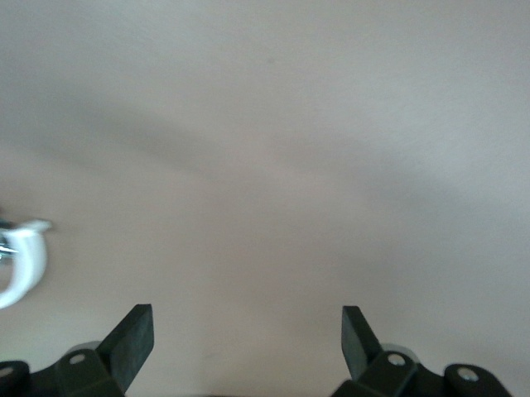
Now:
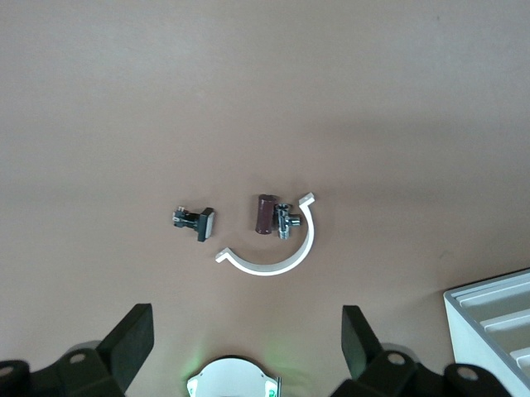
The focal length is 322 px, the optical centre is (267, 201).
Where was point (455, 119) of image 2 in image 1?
[263, 202]
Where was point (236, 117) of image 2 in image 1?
out of view
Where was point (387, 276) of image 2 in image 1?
hidden
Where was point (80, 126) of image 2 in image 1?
out of view
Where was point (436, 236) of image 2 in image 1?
[206, 333]
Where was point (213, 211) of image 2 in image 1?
out of view
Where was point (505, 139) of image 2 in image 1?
[318, 250]
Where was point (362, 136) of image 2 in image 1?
[132, 173]
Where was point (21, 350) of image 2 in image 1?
out of view
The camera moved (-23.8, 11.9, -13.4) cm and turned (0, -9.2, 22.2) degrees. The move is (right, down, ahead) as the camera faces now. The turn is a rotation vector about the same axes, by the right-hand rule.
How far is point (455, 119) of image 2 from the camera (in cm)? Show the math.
Match in image 1: (263, 202)
Lens distortion: small
With the camera's turn undone = (263, 202) rotated by (0, 9.2, -22.2) degrees = (314, 193)
Parallax in x = 314 - 455 = -141 px
Pixels from centre = 314 - 267 = 47 px
Depth = (focal length × move right - pixels from centre × move ahead) / parallax = (322 × (-23.8) - 47 × (-13.4)) / (-141) = (-7663.6 - (-629.8)) / (-141) = -7033.8 / (-141) = 49.9 cm
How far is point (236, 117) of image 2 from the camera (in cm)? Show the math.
Match in image 1: out of view, so can't triangulate
Depth by eye ≈ 48.6 cm
